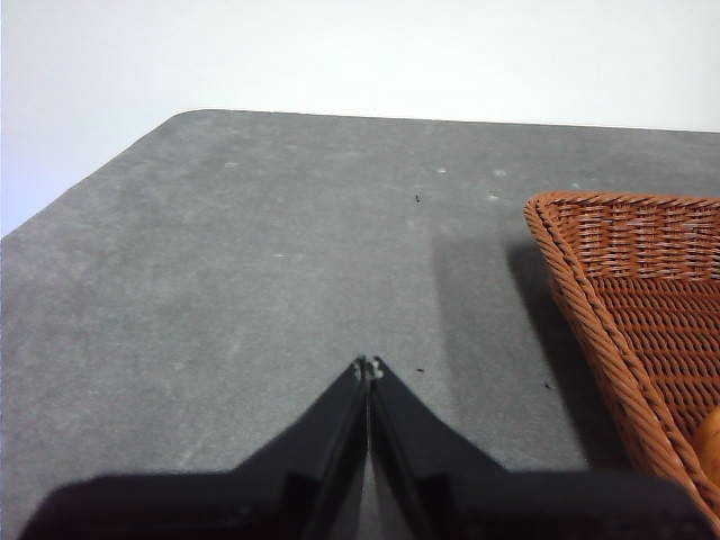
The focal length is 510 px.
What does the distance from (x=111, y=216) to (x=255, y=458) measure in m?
0.426

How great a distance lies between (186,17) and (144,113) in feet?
0.479

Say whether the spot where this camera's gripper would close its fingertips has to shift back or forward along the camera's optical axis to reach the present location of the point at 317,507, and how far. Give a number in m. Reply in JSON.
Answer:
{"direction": "back", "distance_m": 0.061}

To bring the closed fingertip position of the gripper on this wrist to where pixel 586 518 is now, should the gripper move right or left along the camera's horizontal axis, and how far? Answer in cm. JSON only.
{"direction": "right", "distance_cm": 2.2}

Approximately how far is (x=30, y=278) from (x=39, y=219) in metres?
0.096

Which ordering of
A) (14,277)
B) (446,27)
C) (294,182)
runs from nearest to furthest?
1. (14,277)
2. (294,182)
3. (446,27)

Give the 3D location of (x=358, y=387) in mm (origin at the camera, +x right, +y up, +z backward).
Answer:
(-2, -25, -111)

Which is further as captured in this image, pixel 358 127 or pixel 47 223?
pixel 358 127

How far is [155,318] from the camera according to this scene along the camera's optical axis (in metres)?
0.331

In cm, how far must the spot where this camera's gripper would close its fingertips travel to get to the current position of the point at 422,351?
18.7

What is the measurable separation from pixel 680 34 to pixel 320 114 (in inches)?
19.36

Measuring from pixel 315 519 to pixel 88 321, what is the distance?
30.7 centimetres

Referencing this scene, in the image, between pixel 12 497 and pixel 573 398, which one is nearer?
pixel 12 497

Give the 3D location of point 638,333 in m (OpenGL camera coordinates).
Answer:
(0.170, -0.040, -0.323)

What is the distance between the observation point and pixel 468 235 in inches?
17.47

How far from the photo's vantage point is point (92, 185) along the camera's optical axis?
0.503 meters

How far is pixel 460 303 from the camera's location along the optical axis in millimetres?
360

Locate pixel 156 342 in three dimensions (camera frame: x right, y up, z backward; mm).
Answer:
(-129, -44, -312)

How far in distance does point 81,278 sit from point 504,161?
0.456m

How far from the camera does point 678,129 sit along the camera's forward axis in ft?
2.417

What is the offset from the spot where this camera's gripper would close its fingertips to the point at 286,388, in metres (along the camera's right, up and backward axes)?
(-0.046, -0.039, -0.151)

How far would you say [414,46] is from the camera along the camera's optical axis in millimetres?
684

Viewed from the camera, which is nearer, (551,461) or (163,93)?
(551,461)

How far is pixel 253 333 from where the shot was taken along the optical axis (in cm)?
32.2

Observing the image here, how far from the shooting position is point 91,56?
0.688 meters

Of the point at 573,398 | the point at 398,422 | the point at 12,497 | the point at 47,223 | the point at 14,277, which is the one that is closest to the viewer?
the point at 398,422

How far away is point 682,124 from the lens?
2.420ft
